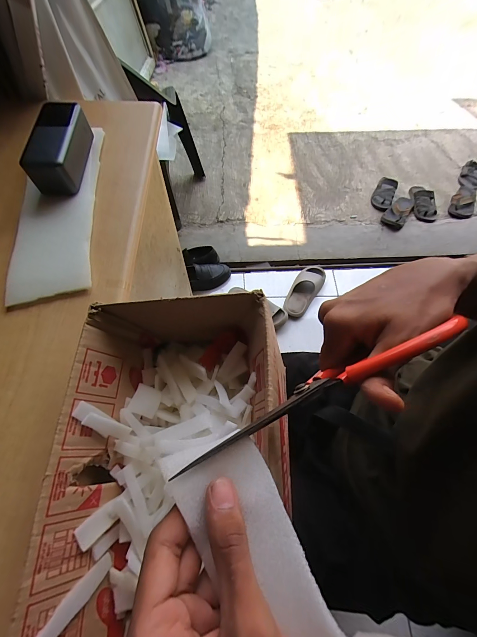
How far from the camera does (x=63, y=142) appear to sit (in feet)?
1.204

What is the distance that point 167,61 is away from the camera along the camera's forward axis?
2059 mm

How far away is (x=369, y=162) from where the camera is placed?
1657mm

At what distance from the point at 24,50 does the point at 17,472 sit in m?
0.603

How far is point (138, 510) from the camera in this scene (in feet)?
0.766

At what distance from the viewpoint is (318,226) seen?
1.395 m

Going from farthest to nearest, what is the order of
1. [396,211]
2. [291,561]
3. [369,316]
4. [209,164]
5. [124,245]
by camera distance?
[209,164], [396,211], [124,245], [369,316], [291,561]

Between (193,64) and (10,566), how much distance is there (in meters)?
2.743

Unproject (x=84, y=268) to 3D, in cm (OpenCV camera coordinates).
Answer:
(-18.8, -6.1, 34.8)

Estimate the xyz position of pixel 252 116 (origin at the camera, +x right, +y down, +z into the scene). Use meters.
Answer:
(0.091, -1.304, 1.834)

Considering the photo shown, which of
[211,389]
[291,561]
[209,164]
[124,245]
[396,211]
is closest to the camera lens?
[291,561]

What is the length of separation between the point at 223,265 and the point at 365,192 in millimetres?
933

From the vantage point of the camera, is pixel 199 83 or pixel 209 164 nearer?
pixel 209 164

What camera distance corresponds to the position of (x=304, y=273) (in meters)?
1.196

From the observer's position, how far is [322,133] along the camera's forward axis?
1804 millimetres

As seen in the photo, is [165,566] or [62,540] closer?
[165,566]

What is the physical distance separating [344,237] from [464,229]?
23.17 inches

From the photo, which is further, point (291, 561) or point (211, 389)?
point (211, 389)

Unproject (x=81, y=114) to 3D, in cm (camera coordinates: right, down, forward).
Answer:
(-22.4, -29.1, 40.6)

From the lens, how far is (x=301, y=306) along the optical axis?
1150 millimetres

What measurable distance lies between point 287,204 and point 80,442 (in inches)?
56.47

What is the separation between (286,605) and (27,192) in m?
0.514

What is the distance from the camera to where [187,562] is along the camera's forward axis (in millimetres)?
149
